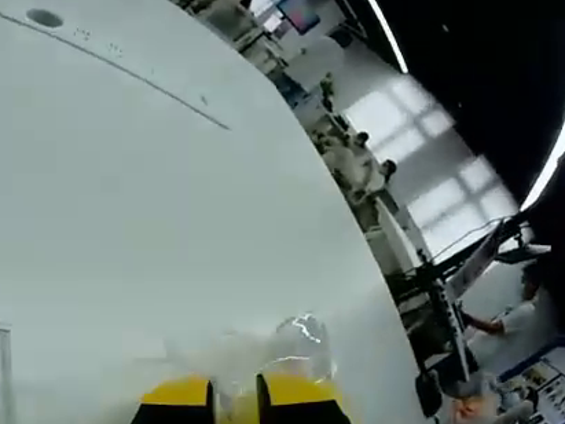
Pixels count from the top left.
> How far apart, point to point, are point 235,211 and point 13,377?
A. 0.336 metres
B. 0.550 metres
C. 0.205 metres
C
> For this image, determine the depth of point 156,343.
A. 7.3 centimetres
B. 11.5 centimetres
B
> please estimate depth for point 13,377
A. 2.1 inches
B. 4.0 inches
A
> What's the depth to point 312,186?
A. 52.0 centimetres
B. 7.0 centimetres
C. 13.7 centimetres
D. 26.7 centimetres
A
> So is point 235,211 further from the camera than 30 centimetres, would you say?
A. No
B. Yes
A
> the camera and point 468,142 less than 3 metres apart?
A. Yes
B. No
B
